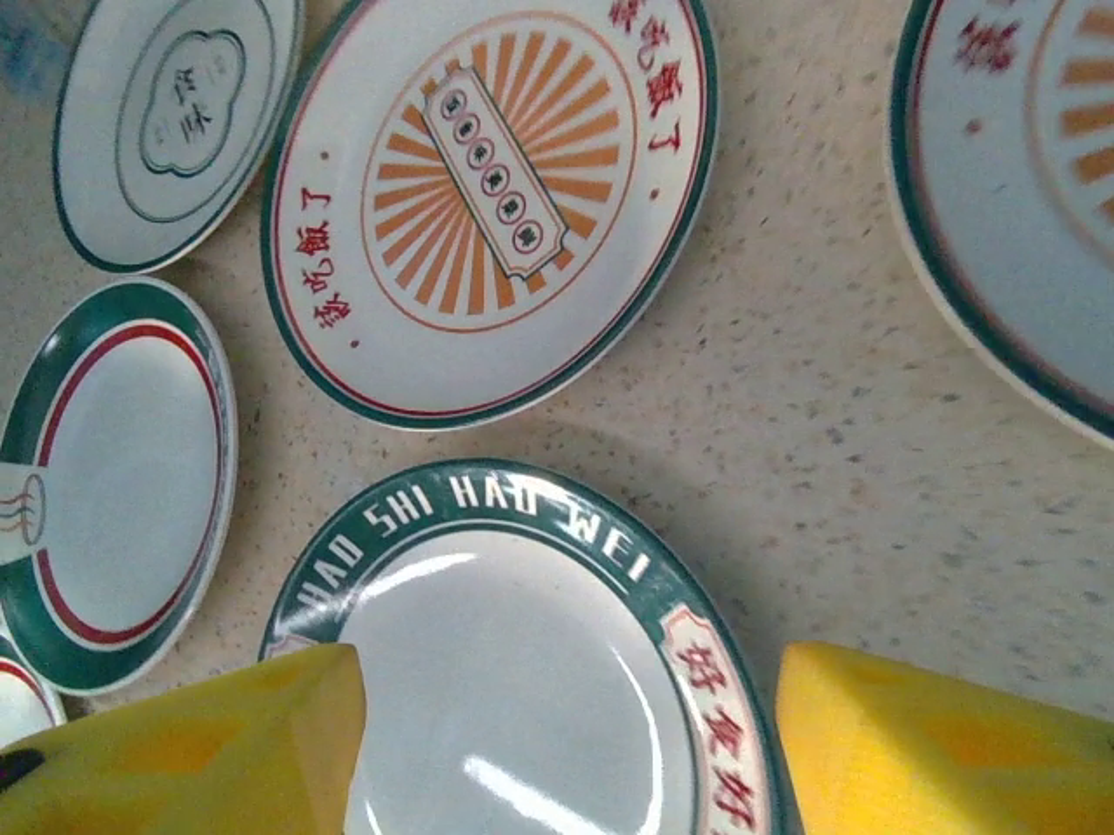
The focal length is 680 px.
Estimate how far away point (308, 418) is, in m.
0.265
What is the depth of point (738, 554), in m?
0.183
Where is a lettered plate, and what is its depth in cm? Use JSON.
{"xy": [176, 87], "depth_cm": 33.3}
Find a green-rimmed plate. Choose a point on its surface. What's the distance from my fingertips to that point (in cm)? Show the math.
Where the fingertips would meet: at (569, 677), depth ≈ 9.3 cm
Green-rimmed plate: at (122, 421), depth ≈ 32.1 cm
Ahead = object depth − fingertip depth = 32.1 − 9.3 = 22.8 cm
Right of the fingertips ≈ -20.9 cm
Down from the fingertips ≈ -3.6 cm
Straight-line distance = √(ahead² + right² + down²) = √(22.8² + (-20.9)² + (-3.6)²) = 31.1 cm
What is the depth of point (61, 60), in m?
0.391
